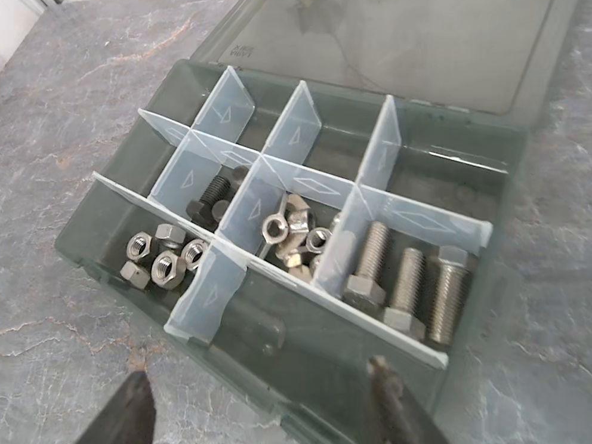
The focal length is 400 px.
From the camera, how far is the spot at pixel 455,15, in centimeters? 34 centimeters.
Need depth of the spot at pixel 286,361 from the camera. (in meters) 0.28 meters.
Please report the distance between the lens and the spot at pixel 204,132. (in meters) 0.32 meters.
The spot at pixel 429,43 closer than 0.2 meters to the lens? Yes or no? No.
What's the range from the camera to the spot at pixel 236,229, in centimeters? 28 centimeters.
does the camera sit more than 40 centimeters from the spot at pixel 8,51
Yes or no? Yes.
